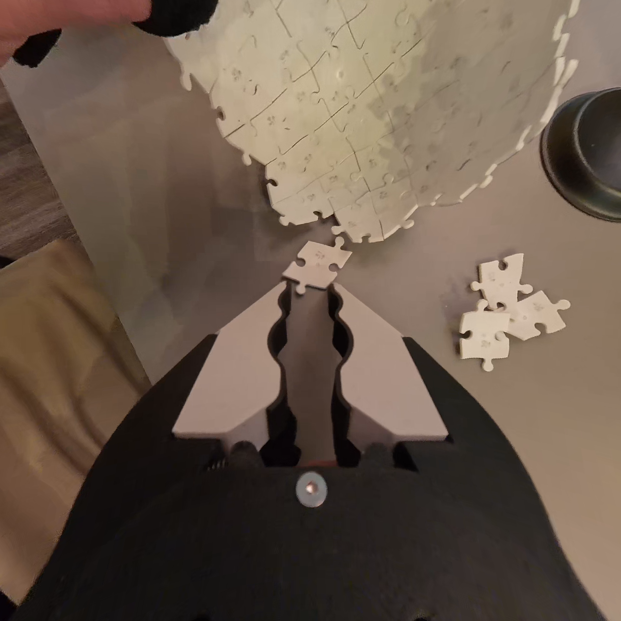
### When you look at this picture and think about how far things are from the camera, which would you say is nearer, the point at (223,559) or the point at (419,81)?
The point at (223,559)

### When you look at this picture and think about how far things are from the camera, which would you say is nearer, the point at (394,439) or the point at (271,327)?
The point at (394,439)

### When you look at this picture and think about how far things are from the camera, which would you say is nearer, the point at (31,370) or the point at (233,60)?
The point at (233,60)

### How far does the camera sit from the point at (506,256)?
16.0 cm

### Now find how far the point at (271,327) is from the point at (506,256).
15.4 cm

